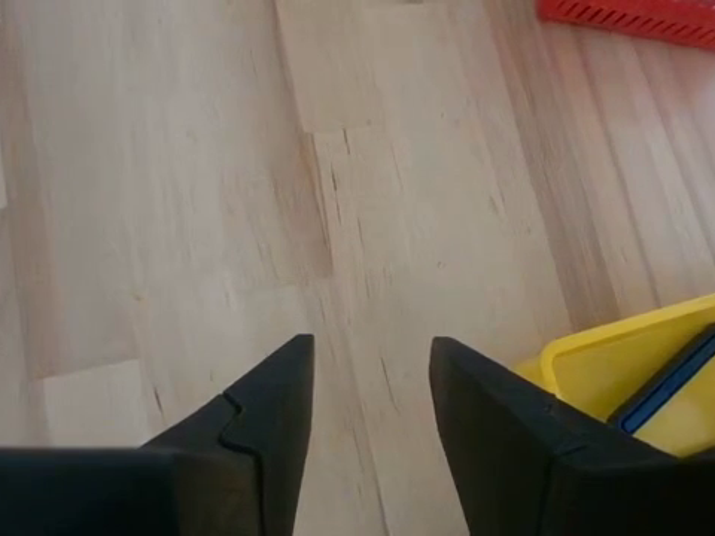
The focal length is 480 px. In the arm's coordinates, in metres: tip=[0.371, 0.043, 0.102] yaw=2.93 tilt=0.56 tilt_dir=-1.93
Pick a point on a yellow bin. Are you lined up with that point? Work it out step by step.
Yellow bin: at (595, 365)
Where the gripper would land: (337, 359)
Error right in the image ≈ 0.123 m
Error up in the image ≈ -0.002 m
Image right, in the arm's axes = (cos(yaw), sin(yaw)) = (cos(2.93), sin(2.93)) = (-0.978, 0.210)
Image up, in the arm's axes = (-sin(yaw), cos(yaw)) = (-0.210, -0.978)
Move = error right · image right + error up · image up = 0.123 · (-0.978, 0.210) + (-0.002) · (-0.210, -0.978) = (-0.120, 0.028) m
Goal = tip + move = (0.371, 0.043) + (-0.120, 0.028) = (0.251, 0.071) m
Length of the move = √((-0.120)² + 0.028²) = 0.123 m
Lined up (within 0.02 m)? 0.123 ≥ 0.02, so no
